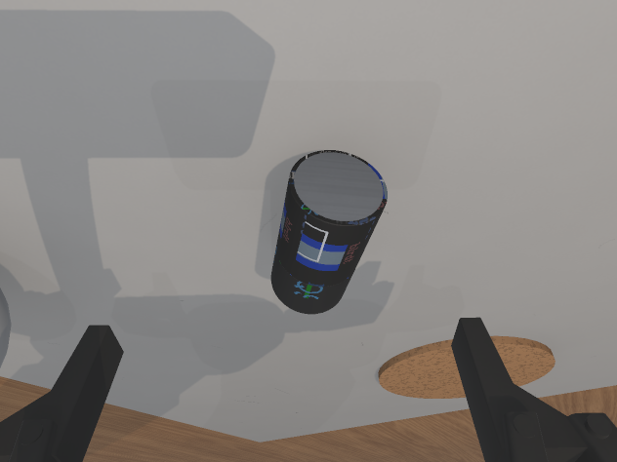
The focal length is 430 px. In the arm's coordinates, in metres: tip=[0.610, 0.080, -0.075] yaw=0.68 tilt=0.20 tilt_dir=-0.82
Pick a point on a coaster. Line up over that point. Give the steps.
Coaster: at (441, 373)
Going straight down, the gripper lands at: (285, 277)
Offset right in the picture ~ 0.083 m
Offset up in the picture ~ -0.156 m
Picture right, in the arm's axes = (cos(yaw), sin(yaw)) = (cos(0.68), sin(0.68)) = (0.778, 0.629)
Picture up, in the arm's axes = (-sin(yaw), cos(yaw)) = (-0.629, 0.778)
Move = offset right * picture right + offset up * picture up = 0.083 * (0.778, 0.629) + (-0.156) * (-0.629, 0.778) = (0.163, -0.069) m
Goal = tip + move = (0.610, 0.080) + (0.163, -0.069) = (0.773, 0.011) m
Distance to move = sqrt(0.163**2 + (-0.069)**2) = 0.177 m
Lined up to begin with (within 0.02 m)? 0.177 >= 0.02, so no
